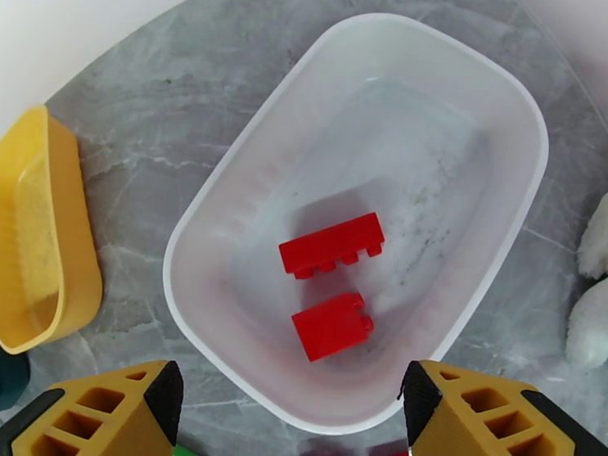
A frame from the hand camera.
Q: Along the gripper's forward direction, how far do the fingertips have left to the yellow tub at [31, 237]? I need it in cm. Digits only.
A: 20.9
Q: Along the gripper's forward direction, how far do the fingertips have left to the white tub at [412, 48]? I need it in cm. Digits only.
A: 17.7
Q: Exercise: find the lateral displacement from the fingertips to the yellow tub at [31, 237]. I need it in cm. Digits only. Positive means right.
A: -30.5
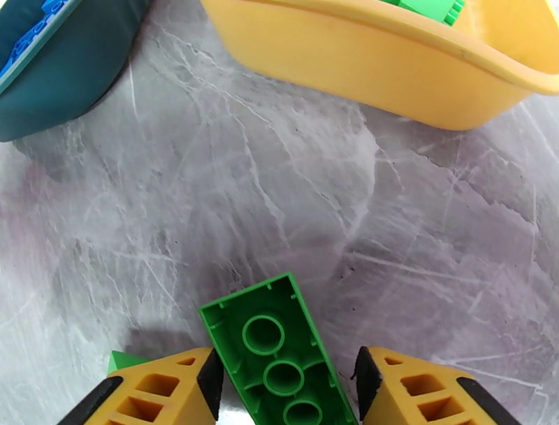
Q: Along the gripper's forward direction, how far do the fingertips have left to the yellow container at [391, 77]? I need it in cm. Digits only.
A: 3.7
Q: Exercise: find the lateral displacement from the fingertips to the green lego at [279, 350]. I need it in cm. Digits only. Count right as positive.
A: -0.4
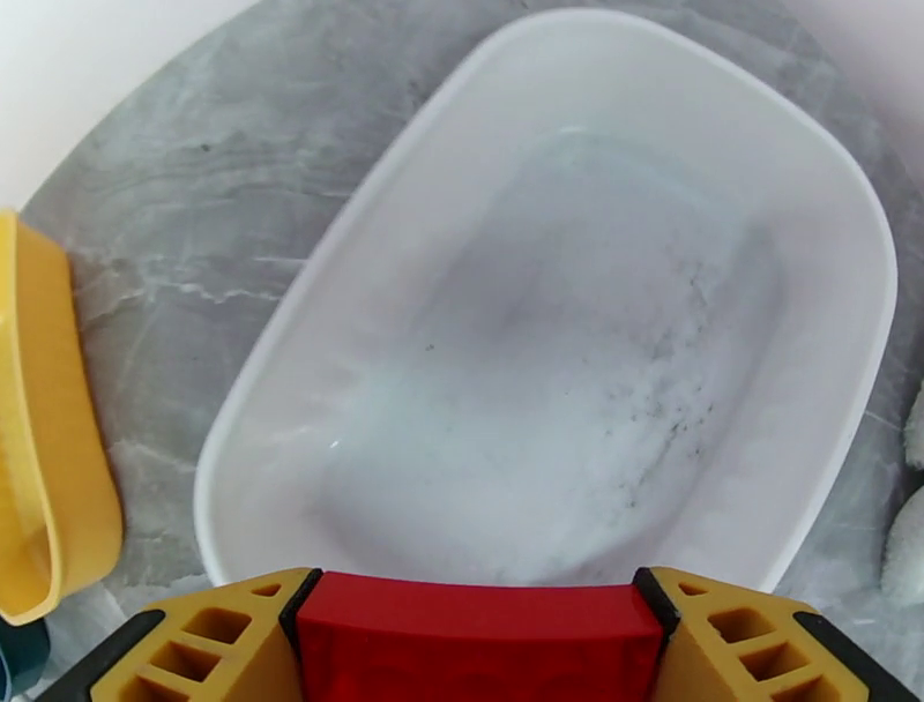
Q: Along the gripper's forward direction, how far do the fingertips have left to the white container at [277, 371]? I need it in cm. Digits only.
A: 6.2
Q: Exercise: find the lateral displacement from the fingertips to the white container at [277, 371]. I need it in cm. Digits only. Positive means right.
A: -6.1
